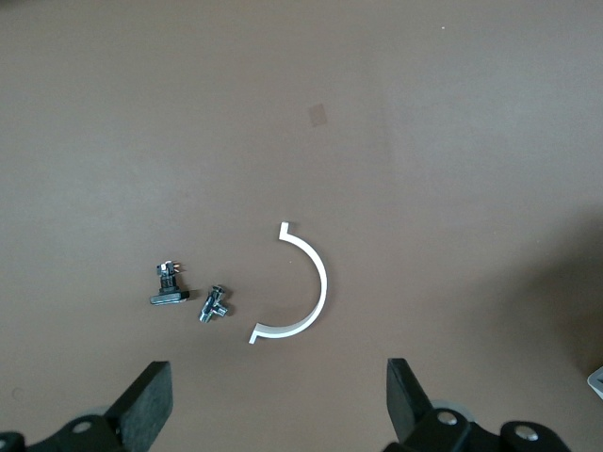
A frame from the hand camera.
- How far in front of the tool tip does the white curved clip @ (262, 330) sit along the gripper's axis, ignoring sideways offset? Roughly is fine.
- Approx. 0.40 meters.
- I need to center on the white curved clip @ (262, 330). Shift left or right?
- Left.
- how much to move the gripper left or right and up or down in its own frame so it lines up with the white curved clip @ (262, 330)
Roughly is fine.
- Left: 0.06 meters, down: 0.13 meters.
